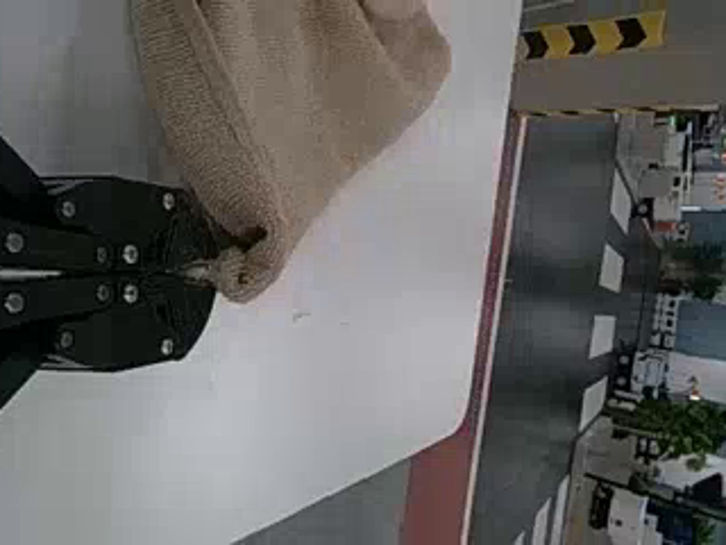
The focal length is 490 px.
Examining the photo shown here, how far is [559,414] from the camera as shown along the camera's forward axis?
15.884ft

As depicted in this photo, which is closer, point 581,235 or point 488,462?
point 488,462

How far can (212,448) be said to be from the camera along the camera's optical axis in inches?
11.01

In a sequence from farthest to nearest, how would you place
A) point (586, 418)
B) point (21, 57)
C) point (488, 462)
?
1. point (586, 418)
2. point (488, 462)
3. point (21, 57)

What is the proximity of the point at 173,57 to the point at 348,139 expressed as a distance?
0.131 m

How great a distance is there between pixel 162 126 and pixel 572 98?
2.715 m

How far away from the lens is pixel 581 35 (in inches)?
78.36

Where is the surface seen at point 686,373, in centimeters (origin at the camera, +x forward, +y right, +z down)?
(1108.6, 751.0, 234.7)

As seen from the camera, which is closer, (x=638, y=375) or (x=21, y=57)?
(x=21, y=57)

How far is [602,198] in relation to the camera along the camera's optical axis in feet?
18.111

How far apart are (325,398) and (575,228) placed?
15.373ft

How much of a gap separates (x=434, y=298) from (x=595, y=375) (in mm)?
6809

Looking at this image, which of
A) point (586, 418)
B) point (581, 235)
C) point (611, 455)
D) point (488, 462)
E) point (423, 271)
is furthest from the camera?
point (611, 455)

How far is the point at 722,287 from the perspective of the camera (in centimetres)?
1088.0

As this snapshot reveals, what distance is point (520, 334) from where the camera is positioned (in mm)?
3522

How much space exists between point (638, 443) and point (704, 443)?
2.964 feet

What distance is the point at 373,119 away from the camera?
1.083ft

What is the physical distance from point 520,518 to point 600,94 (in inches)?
132.14

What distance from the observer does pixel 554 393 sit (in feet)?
15.176

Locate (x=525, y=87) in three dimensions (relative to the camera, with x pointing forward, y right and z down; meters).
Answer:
(2.502, 0.839, -0.957)

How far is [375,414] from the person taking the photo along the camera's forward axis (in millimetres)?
415

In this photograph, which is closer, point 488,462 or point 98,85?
point 98,85

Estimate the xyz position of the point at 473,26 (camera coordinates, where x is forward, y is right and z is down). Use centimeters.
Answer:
(48.6, 11.0, -24.7)
